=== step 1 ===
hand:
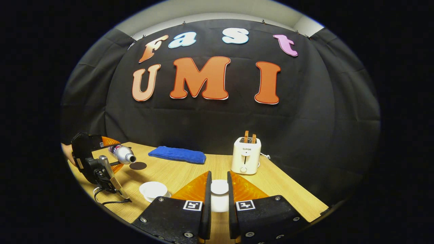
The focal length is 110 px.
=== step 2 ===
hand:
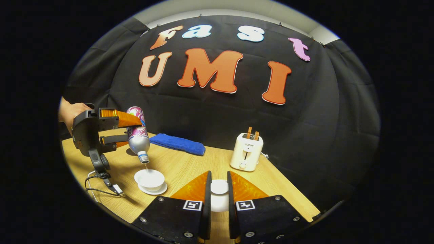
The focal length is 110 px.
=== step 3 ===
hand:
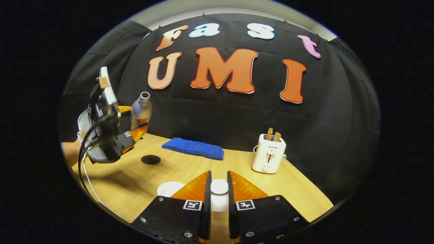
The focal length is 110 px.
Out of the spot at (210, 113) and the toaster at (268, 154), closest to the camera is the toaster at (268, 154).
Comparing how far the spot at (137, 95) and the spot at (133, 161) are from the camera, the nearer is the spot at (133, 161).
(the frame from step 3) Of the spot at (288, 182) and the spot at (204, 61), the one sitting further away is the spot at (204, 61).
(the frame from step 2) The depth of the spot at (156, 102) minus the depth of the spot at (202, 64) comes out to 9 centimetres.
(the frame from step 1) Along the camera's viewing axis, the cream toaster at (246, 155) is 40 centimetres out.
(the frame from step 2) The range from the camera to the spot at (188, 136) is 68 centimetres.
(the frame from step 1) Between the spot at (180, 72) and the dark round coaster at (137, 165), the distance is 67 centimetres.
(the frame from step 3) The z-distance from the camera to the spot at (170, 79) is 61 centimetres.
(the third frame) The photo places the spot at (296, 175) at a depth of 33 centimetres.
